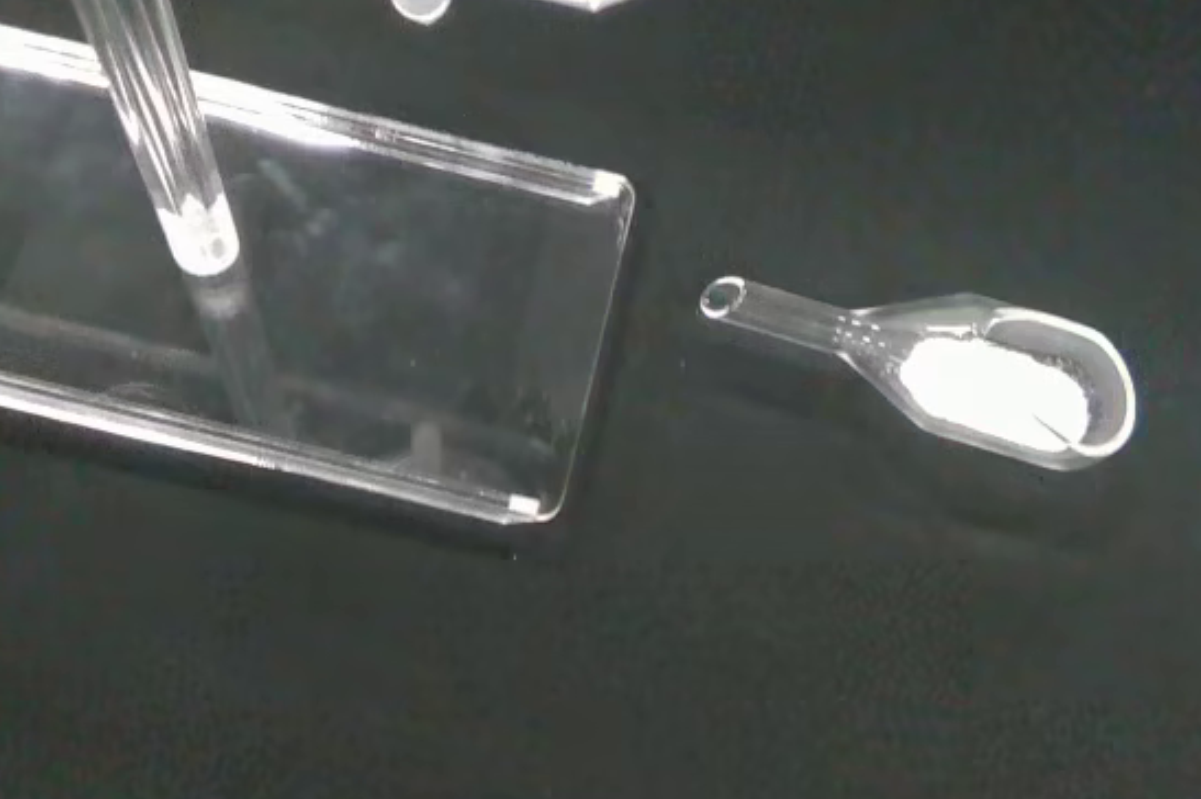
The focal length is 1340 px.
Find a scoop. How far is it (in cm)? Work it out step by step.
Position in the image: (1017, 383)
Opposite edges: (705, 288), (1134, 417)
Span in pixels = sqrt((1134 - 705)^2 + (417 - 288)^2) = 448 px
True span ≈ 10.7 cm
Distance from the camera = focal length * true span / span in pixels = 1340 * 10.7 / 448 = 32.0 cm
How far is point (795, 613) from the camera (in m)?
0.312
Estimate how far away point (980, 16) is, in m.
0.383
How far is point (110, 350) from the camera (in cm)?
32.0
